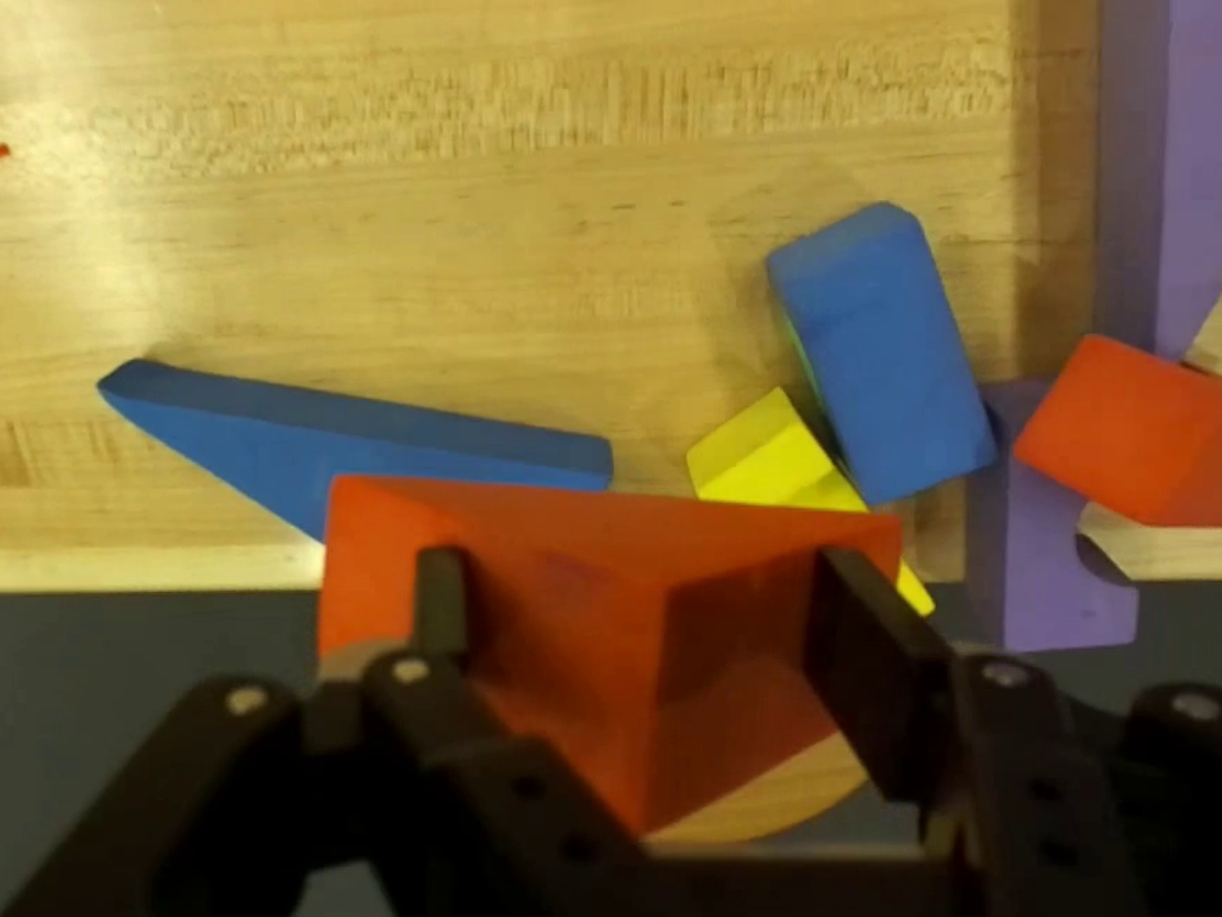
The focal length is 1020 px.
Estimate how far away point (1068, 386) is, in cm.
26.3
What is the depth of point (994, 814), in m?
0.09
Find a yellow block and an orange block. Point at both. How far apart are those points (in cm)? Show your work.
Yellow block: at (757, 463), depth ≈ 29.7 cm
Orange block: at (1153, 435), depth ≈ 24.7 cm
Offset in the image plane ≈ 8.1 cm
Depth offset = 29.7 − 24.7 = 5.0 cm
Distance = √(offset in the image plane² + depth offset²) = √(8.1² + 5.0²) = 9.5 cm
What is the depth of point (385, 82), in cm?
30.9
